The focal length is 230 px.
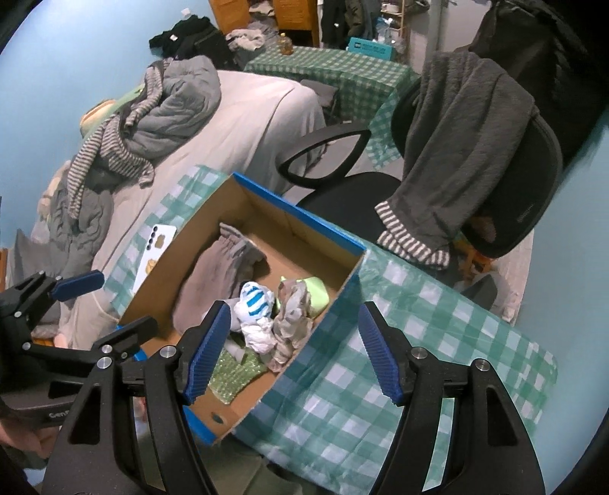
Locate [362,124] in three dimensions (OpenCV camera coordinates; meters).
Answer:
(0.193, -0.352, 0.591)

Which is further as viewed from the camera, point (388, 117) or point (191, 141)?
point (388, 117)

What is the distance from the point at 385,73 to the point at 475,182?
118.7 centimetres

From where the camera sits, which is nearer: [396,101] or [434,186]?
[434,186]

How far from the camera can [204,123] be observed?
968 mm

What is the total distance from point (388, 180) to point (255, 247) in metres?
0.53

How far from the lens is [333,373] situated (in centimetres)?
30.7

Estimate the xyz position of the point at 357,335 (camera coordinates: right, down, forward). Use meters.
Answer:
(0.094, 0.131, 0.323)

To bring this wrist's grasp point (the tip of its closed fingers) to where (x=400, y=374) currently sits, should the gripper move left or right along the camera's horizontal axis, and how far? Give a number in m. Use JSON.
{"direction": "right", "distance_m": 0.039}

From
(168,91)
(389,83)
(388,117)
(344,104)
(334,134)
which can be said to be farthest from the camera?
(344,104)

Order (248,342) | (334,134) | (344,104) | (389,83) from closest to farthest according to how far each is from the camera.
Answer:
(248,342) → (334,134) → (389,83) → (344,104)

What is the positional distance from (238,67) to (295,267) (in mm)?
2000

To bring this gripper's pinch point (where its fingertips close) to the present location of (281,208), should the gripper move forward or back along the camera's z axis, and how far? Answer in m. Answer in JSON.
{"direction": "forward", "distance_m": 0.190}

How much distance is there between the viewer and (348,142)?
137.7 centimetres

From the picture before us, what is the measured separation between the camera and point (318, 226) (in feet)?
0.94

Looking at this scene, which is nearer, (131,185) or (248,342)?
(248,342)

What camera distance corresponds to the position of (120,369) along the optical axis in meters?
0.07

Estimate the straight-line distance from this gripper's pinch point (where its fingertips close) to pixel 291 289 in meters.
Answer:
0.15

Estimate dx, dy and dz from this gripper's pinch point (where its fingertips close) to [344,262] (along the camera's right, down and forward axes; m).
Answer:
(0.069, -0.015, 0.199)

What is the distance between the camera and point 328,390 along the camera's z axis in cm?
29.8

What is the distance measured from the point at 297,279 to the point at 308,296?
3.14 inches

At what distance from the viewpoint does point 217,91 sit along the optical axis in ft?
3.33

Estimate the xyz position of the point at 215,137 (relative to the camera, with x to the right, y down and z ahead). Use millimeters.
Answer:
(-348, -478, 909)

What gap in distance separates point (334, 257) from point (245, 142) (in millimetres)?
761

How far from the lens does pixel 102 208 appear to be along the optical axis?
827 mm

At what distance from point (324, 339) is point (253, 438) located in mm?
206

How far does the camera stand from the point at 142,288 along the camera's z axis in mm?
293
